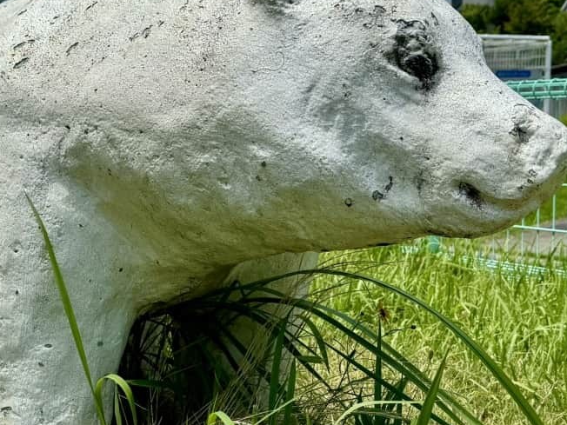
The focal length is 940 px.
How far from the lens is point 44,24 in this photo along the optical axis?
1.90 meters

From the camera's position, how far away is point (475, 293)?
414 cm

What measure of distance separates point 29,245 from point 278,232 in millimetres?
498

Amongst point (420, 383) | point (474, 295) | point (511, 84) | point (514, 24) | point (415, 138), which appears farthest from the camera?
point (514, 24)

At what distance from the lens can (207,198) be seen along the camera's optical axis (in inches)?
68.4

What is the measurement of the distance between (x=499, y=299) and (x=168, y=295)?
2.23m

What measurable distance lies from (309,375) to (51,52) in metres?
1.62

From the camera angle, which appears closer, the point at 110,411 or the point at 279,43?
the point at 279,43

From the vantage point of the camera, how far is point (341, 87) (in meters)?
1.61

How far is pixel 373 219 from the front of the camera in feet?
5.46

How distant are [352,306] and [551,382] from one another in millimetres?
1064

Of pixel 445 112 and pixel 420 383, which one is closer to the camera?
pixel 445 112

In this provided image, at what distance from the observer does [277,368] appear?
79.2 inches

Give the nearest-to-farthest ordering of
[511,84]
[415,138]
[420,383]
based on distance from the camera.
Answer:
1. [415,138]
2. [420,383]
3. [511,84]

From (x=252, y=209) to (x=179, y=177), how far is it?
0.15 meters

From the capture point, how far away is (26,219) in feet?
5.99

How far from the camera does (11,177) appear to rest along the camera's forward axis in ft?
6.00

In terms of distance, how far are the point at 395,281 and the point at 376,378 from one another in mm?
2288

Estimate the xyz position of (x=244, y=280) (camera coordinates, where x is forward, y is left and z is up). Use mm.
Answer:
(2233, 92, -161)

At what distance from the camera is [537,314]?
3.87 meters

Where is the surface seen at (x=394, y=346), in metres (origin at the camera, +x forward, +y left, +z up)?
(3.51, -0.40, -0.49)

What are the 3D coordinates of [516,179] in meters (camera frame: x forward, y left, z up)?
(1.57, -0.38, 0.05)
